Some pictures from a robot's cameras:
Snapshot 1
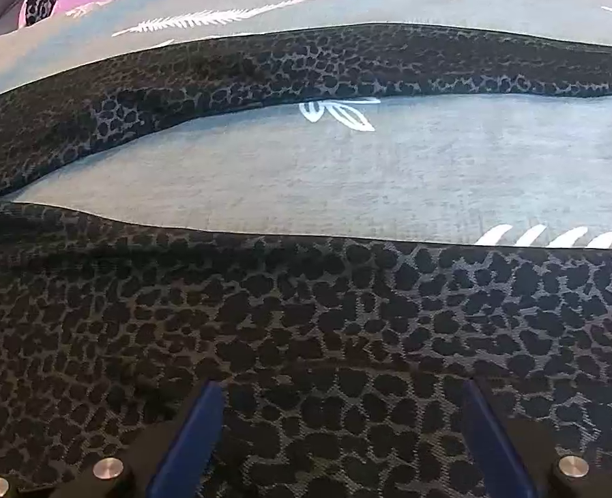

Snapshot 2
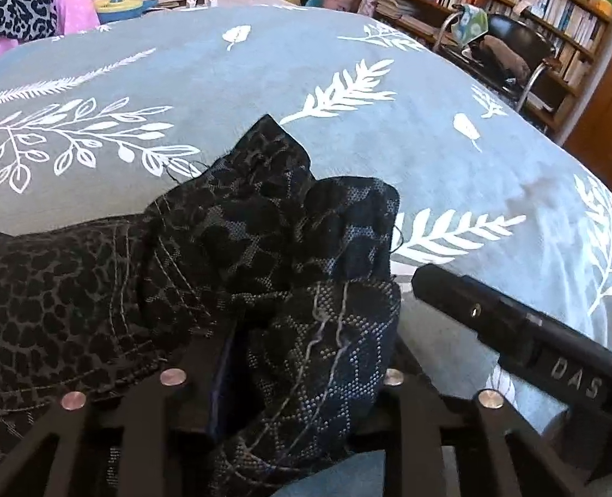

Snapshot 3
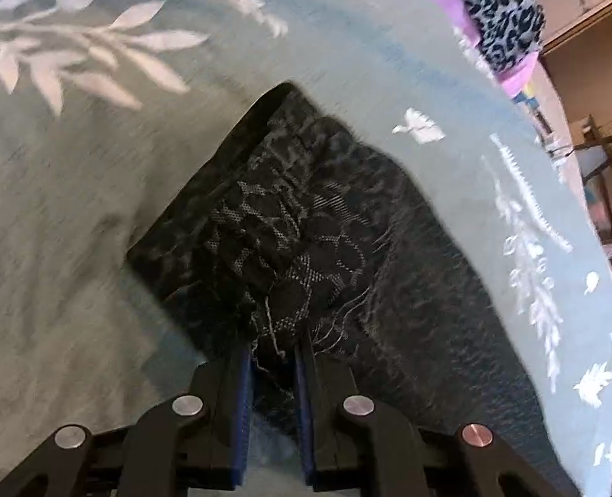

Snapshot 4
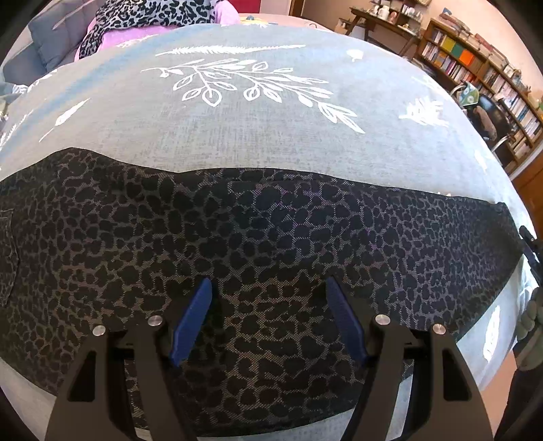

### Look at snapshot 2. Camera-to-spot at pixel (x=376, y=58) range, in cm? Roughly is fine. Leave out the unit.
51

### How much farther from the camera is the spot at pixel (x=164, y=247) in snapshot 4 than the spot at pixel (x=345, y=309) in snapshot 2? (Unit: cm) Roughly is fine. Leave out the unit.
4

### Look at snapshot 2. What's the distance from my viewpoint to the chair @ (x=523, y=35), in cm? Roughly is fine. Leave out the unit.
110

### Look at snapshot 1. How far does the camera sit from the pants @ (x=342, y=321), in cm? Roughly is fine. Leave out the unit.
16

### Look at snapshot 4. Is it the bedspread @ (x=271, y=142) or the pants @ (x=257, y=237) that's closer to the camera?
pants

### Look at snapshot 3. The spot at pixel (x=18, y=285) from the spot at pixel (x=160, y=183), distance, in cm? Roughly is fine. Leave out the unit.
9

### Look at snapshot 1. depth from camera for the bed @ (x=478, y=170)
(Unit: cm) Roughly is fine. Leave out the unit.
22

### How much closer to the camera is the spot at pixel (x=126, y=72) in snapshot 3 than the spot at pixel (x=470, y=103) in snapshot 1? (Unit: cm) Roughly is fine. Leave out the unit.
8

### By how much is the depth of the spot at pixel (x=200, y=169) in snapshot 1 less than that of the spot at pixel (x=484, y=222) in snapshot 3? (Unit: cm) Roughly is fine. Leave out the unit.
18

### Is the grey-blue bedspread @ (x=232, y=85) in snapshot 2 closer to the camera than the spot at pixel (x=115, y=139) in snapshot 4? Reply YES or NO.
NO

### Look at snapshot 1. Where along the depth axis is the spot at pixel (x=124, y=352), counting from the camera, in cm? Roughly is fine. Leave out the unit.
17

